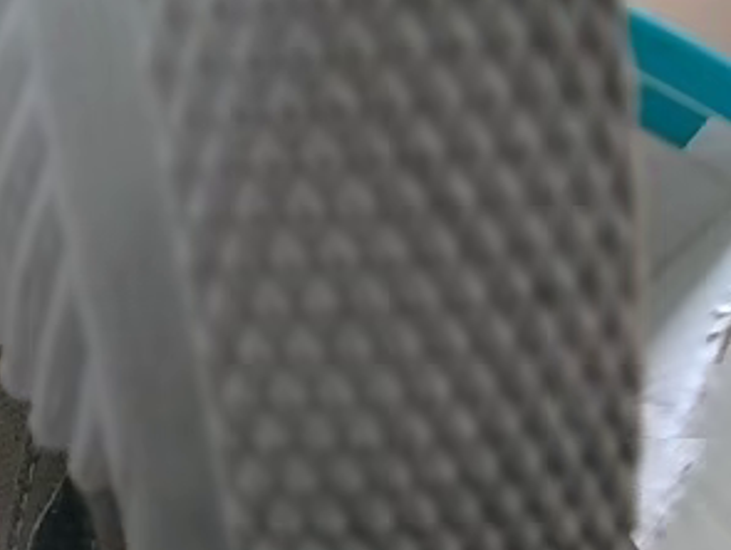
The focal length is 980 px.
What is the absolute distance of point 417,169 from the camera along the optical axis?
0.06 m

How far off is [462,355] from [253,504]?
0.053ft

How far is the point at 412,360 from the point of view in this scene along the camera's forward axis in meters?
0.06

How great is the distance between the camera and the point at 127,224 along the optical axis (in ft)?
0.20

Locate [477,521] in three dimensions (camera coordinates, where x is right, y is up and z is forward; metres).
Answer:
(0.007, -0.016, 0.065)

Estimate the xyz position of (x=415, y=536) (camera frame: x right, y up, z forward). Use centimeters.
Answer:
(0.3, -1.7, 6.4)

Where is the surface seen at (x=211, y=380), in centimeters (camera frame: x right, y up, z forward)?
(-1.0, -0.7, 6.0)

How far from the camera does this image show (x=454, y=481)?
64 mm

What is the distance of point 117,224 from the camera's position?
0.196 feet

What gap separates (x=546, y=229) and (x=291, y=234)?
1.6cm

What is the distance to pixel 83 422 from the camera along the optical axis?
65 mm

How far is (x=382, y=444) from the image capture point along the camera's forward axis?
62 millimetres

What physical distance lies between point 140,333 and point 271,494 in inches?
0.52

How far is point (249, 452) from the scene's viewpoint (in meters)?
0.06

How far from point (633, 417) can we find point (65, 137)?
0.04 metres

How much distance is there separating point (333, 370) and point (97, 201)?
0.060 ft

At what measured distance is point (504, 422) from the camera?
0.211ft

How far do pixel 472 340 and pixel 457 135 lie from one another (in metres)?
0.01
